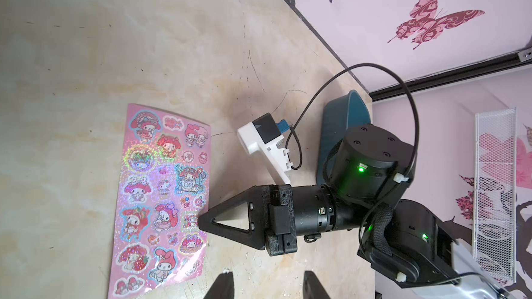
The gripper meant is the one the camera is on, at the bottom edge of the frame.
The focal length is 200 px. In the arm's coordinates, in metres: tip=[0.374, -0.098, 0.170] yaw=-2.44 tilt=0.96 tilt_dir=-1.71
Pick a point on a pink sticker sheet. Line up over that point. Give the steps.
Pink sticker sheet: pixel (160, 241)
Spot straight below the gripper: (152, 237)
Error right in the picture ≈ 0.008 m
Error up in the picture ≈ -0.006 m
Picture right, in the arm's axes = (cos(yaw), sin(yaw)) = (cos(-2.44), sin(-2.44)) = (-0.764, -0.645)
Picture up, in the arm's axes = (-sin(yaw), cos(yaw)) = (0.645, -0.764)
Move = error right × picture right + error up × picture up = 0.008 × (-0.764, -0.645) + (-0.006) × (0.645, -0.764) = (-0.010, -0.001) m
Target = tip + move = (0.374, -0.098) + (-0.010, -0.001) = (0.364, -0.099) m
Length of the move = √((-0.010)² + (-0.001)²) = 0.010 m
Lined up before the move (within 0.02 m)? 0.010 < 0.02, so yes
